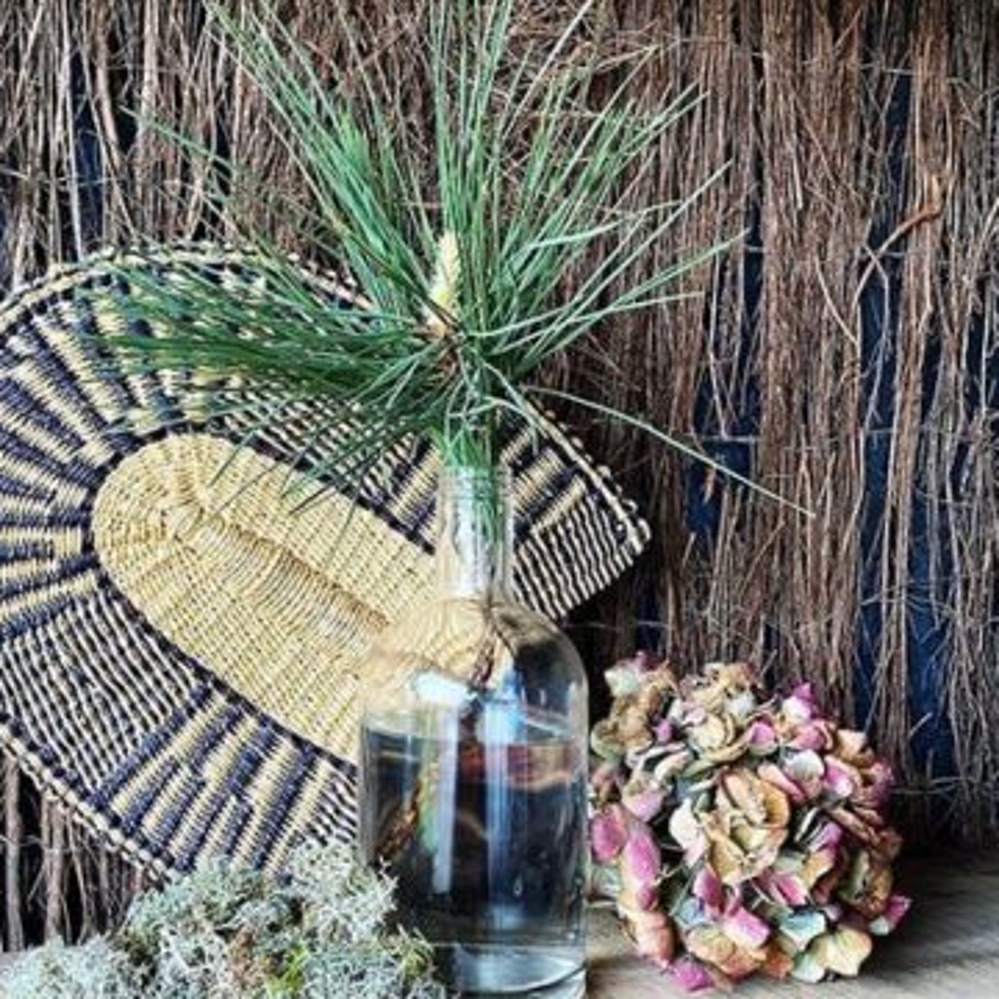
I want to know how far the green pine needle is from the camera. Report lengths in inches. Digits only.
36.8

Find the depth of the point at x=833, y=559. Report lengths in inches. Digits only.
43.2

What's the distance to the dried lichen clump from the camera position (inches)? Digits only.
33.1

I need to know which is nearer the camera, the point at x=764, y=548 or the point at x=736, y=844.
point at x=736, y=844

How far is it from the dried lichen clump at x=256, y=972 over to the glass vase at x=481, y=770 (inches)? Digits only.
4.4

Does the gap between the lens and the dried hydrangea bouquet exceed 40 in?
No.

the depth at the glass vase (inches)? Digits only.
34.1

